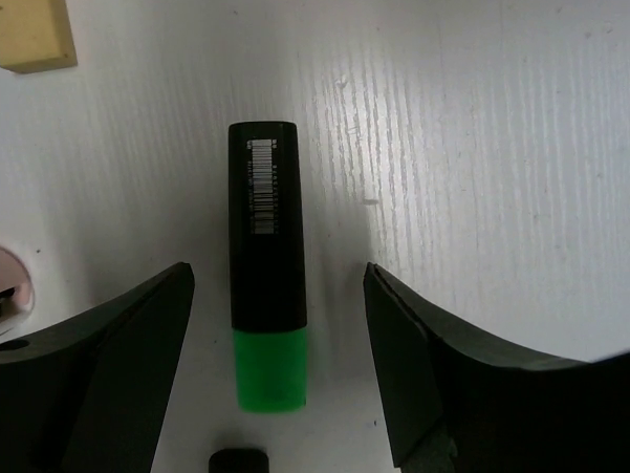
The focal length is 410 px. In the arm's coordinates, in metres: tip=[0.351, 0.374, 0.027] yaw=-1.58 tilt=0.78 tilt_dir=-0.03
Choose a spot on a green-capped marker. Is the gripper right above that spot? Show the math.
Green-capped marker: at (265, 189)
Spot straight below the gripper: (277, 273)
Gap right in the picture: about -0.003 m
Gap up in the picture: about 0.030 m
Picture right, in the arm's axes = (cos(yaw), sin(yaw)) = (cos(-1.58), sin(-1.58)) = (-0.009, -1.000)
Picture up, in the arm's axes = (-sin(yaw), cos(yaw)) = (1.000, -0.009)
Move = gap right * picture right + gap up * picture up = -0.003 * (-0.009, -1.000) + 0.030 * (1.000, -0.009) = (0.030, 0.003) m
Target = tip + move = (0.351, 0.374) + (0.030, 0.003) = (0.381, 0.377) m
Distance to move = sqrt(0.030^2 + 0.003^2) = 0.030 m
Lined up (within 0.02 m)? 0.030 >= 0.02, so no
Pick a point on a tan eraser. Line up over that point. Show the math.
Tan eraser: at (23, 0)
Spot straight below the gripper: (277, 273)
Gap right in the picture: about -0.083 m
Gap up in the picture: about 0.091 m
Picture right, in the arm's axes = (cos(yaw), sin(yaw)) = (cos(-1.58), sin(-1.58)) = (-0.009, -1.000)
Picture up, in the arm's axes = (-sin(yaw), cos(yaw)) = (1.000, -0.009)
Move = gap right * picture right + gap up * picture up = -0.083 * (-0.009, -1.000) + 0.091 * (1.000, -0.009) = (0.092, 0.082) m
Target = tip + move = (0.351, 0.374) + (0.092, 0.082) = (0.443, 0.456) m
Distance to move = sqrt(0.092^2 + 0.082^2) = 0.123 m
Lined up before the move (within 0.02 m)? 0.123 >= 0.02, so no
